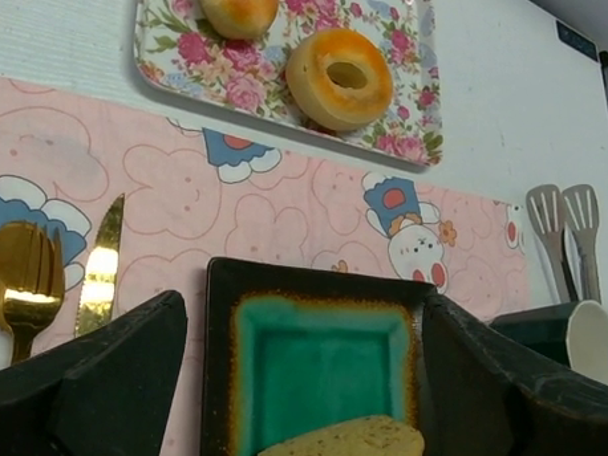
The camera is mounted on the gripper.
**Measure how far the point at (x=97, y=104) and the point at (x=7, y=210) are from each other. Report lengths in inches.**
3.6 inches

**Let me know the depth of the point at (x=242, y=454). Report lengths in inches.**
12.9 inches

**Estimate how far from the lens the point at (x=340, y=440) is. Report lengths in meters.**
0.340 meters

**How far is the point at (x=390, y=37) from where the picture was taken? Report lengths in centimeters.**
51.8 centimeters

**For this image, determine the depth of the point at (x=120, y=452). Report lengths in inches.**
3.6 inches

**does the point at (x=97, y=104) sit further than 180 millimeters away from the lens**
yes

